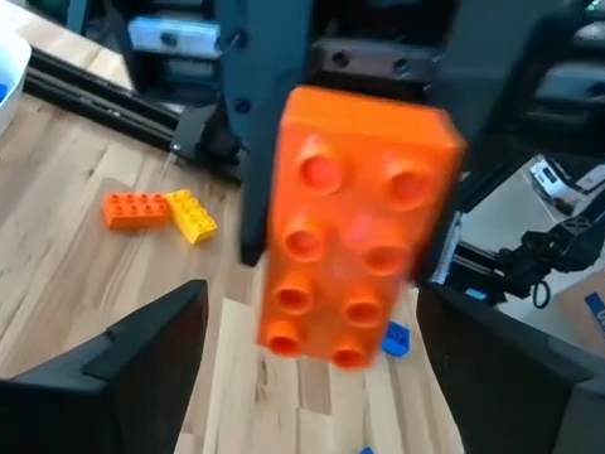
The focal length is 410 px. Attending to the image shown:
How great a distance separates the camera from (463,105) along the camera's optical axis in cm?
14.0

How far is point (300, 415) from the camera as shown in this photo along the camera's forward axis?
399 mm

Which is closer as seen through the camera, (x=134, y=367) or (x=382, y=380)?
(x=134, y=367)

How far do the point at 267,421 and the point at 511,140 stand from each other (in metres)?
0.326

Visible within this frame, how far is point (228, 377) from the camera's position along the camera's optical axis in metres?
0.386

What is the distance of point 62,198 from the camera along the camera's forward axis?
41.8 cm

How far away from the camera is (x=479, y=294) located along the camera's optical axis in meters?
0.775

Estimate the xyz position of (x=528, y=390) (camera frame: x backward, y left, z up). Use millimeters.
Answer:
(-69, -37, -27)

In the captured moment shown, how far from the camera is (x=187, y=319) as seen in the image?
87mm

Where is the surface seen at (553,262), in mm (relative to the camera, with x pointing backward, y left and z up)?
(-757, -456, -65)

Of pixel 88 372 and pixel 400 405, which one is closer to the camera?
pixel 88 372

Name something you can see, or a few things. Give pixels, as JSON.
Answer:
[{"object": "orange block", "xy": [357, 240]}]

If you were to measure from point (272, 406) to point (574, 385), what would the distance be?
1.209ft

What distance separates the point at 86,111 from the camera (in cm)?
51.0

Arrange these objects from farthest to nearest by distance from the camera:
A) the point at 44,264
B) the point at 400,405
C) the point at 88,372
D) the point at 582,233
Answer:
the point at 582,233, the point at 400,405, the point at 44,264, the point at 88,372

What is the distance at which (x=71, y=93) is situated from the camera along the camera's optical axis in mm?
504

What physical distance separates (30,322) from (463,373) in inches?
13.99

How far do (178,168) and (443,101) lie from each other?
458mm
